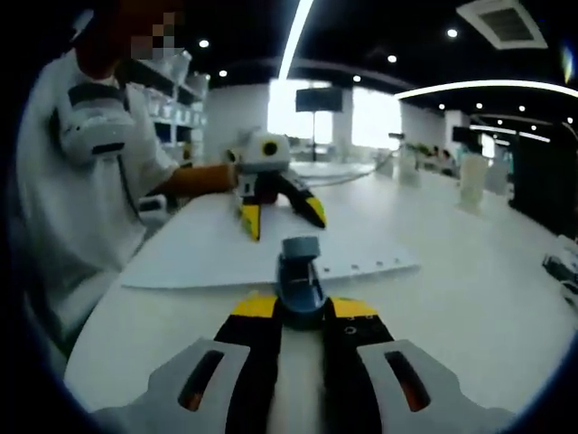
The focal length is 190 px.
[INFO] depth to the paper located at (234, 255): 188 mm
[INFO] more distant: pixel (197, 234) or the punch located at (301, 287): pixel (197, 234)
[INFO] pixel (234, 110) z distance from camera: 4096 mm
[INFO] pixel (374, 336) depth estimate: 63 mm
